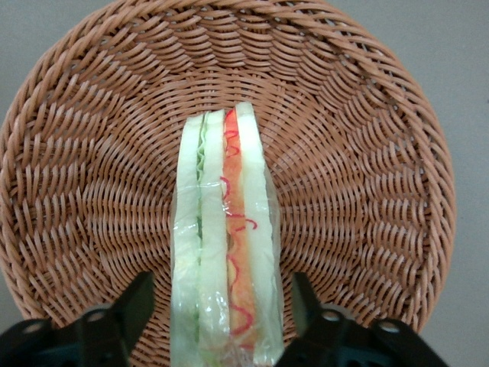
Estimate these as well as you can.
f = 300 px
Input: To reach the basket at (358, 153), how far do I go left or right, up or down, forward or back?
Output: 0.093 m to the right, 0.068 m up and 0.061 m forward
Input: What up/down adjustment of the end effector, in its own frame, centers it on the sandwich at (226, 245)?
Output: 0.030 m up
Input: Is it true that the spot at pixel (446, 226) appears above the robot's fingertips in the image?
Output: Yes
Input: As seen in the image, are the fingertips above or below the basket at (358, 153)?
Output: Below
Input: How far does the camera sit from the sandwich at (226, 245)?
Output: Approx. 0.138 m
